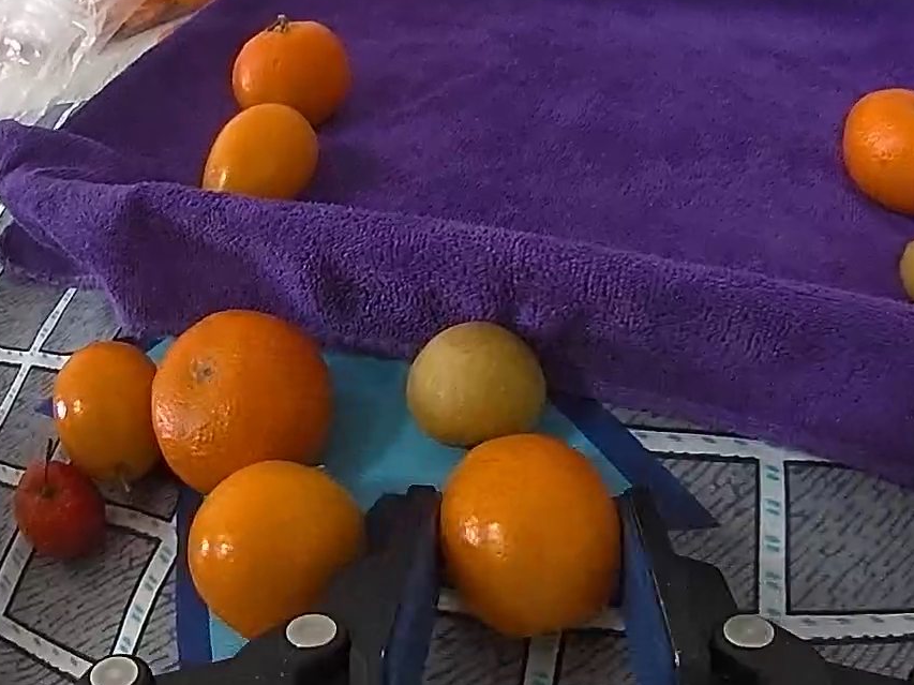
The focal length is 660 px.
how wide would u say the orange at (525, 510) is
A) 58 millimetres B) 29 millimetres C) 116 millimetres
B
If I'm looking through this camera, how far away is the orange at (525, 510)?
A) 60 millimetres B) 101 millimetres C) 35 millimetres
B
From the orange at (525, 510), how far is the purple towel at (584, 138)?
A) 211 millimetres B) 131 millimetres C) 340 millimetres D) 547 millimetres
B
